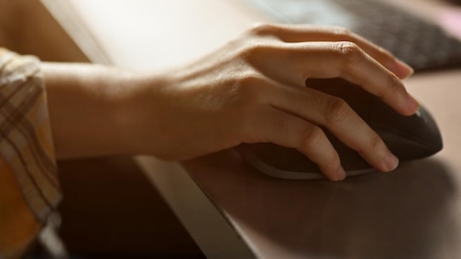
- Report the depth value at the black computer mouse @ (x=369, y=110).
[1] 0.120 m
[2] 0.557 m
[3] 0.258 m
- [2]
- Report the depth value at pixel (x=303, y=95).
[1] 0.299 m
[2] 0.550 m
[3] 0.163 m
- [2]
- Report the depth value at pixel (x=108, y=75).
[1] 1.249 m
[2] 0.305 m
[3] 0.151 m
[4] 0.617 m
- [4]
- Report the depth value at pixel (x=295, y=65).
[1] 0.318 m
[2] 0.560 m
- [2]
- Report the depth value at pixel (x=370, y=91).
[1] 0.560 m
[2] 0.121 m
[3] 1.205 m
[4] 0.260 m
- [1]
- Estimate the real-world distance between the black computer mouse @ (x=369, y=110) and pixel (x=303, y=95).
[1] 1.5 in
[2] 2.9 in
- [1]
